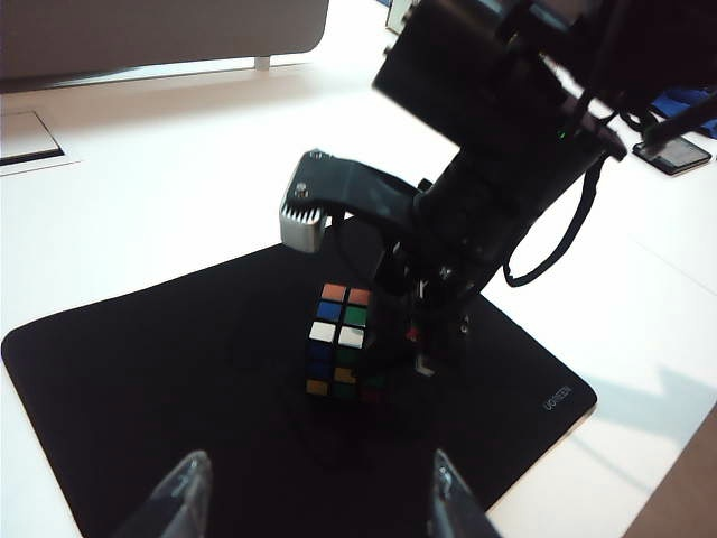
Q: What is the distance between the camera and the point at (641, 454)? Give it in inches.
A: 15.9 in, roughly.
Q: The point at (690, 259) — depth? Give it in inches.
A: The point at (690, 259) sits about 25.2 in away.
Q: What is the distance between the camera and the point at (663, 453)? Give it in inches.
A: Close to 16.2 in.
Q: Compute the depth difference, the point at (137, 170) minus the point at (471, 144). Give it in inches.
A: The point at (137, 170) is 10.8 in farther back.
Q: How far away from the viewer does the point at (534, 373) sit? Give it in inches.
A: I'd say 17.2 in.
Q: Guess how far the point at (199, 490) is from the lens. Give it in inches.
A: Around 3.6 in.
